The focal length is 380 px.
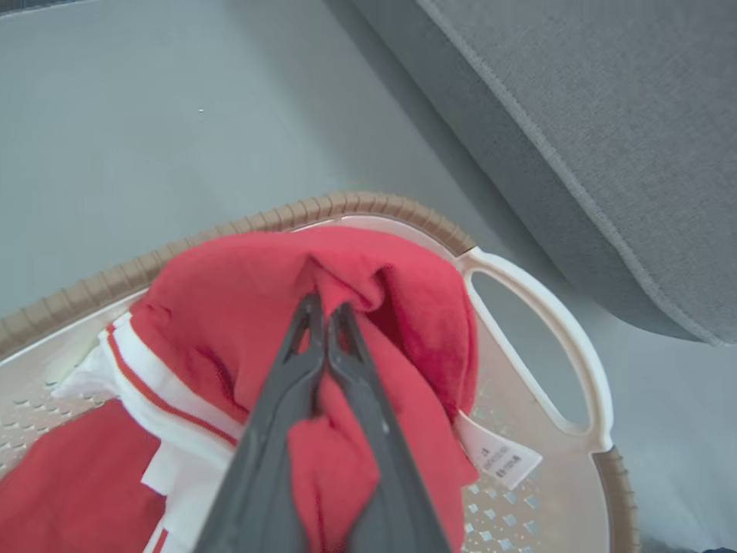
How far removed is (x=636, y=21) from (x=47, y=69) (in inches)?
17.28

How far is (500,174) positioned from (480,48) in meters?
0.110

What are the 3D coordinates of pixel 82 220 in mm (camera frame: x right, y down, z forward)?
(-218, -43, 259)

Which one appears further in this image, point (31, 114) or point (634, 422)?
point (634, 422)

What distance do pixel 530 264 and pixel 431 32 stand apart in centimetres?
25.3

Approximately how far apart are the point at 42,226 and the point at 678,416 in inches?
26.36

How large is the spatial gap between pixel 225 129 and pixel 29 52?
17.7cm

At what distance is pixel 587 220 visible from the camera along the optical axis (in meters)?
0.317

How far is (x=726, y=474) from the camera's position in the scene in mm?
460

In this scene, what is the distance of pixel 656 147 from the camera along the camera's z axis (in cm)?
26.4

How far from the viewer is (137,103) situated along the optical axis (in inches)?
12.19

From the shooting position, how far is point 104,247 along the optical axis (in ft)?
0.853

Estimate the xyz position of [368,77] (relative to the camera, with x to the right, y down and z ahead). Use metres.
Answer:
(-0.001, -0.227, 0.434)

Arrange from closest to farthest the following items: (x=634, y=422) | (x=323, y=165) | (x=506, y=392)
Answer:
(x=506, y=392) < (x=323, y=165) < (x=634, y=422)

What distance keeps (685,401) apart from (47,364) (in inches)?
24.45

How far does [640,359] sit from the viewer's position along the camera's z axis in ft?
1.517

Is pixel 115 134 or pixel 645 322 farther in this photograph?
pixel 645 322

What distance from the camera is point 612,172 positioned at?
0.944 feet

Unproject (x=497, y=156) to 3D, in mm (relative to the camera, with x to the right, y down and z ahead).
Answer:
(117, -110, 362)

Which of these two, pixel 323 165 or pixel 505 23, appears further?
pixel 323 165

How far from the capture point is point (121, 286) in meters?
0.131

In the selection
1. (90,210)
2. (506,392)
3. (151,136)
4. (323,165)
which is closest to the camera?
(506,392)

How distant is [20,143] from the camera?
257mm
